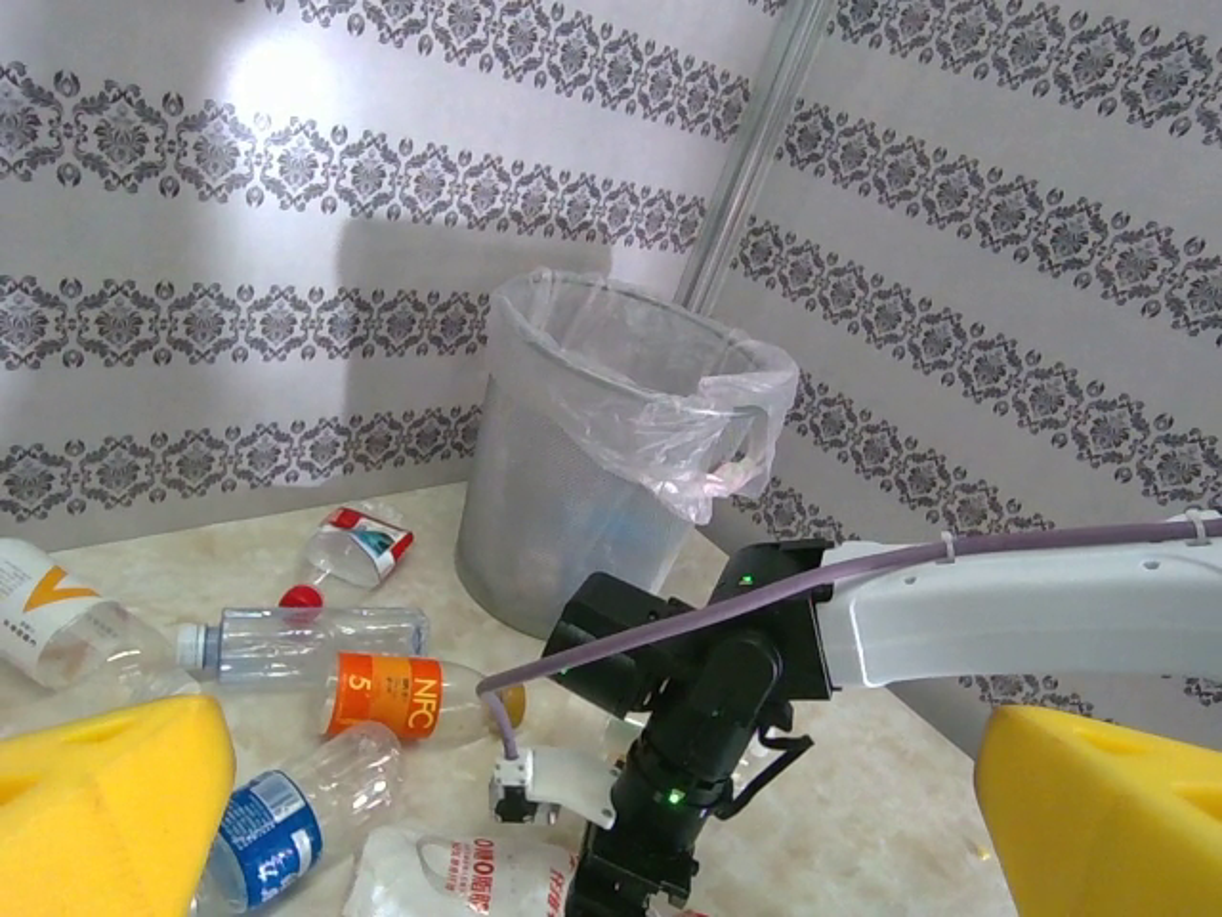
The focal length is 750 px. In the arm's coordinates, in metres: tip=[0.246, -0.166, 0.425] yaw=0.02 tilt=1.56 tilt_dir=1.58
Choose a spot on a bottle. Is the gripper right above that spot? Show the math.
Bottle: at (308, 810)
Where the gripper would land: below the picture
Offset right in the picture ≈ -0.066 m
Offset up in the picture ≈ 0.230 m
Picture right, in the arm's axes = (cos(yaw), sin(yaw)) = (cos(0.02), sin(0.02)) = (1.000, 0.020)
Picture up, in the arm's axes = (-sin(yaw), cos(yaw)) = (-0.020, 1.000)
Move = offset right × picture right + offset up × picture up = -0.066 × (1.000, 0.020) + 0.230 × (-0.020, 1.000) = (-0.071, 0.229) m
New position = tip + move = (0.246, -0.166) + (-0.071, 0.229) = (0.175, 0.063) m
Length of the move = √((-0.071)² + 0.229²) = 0.240 m
Lined up (within 0.02 m)? 0.240 ≥ 0.02, so no
